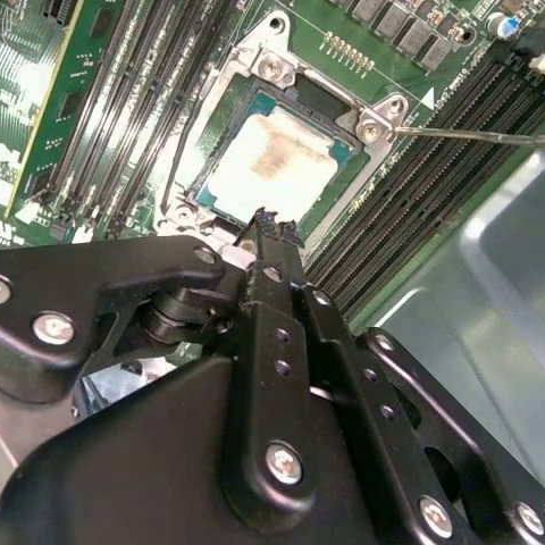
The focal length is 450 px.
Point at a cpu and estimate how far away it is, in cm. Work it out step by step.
Location: (273, 165)
Opposite edges: (241, 220), (306, 124)
Size in pixels = √((306 − 241)² + (220 − 124)²) = 116 px
True size ≈ 4.8 cm
Depth = focal length × true size ÷ size in pixels = 450 × 4.8 ÷ 116 = 18.6 cm
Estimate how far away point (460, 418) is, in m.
0.102
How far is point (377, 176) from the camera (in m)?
0.193
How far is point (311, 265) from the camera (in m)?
0.219
